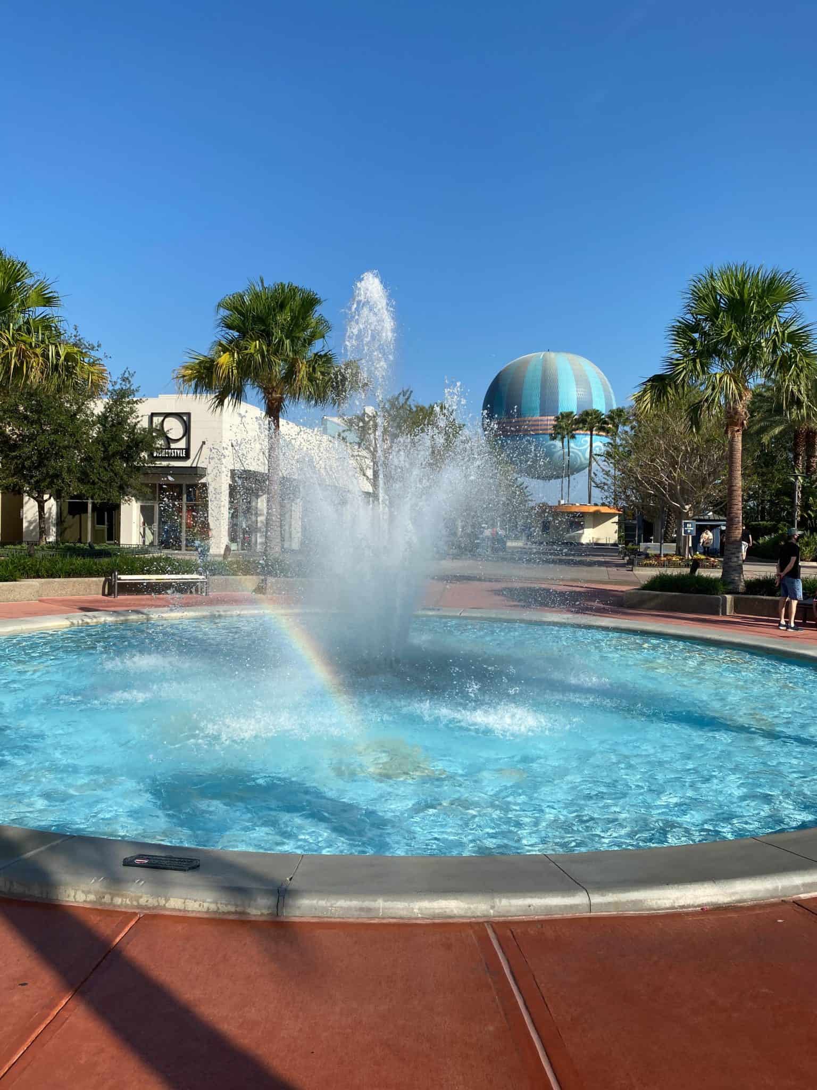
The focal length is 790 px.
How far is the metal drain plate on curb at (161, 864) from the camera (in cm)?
379.7
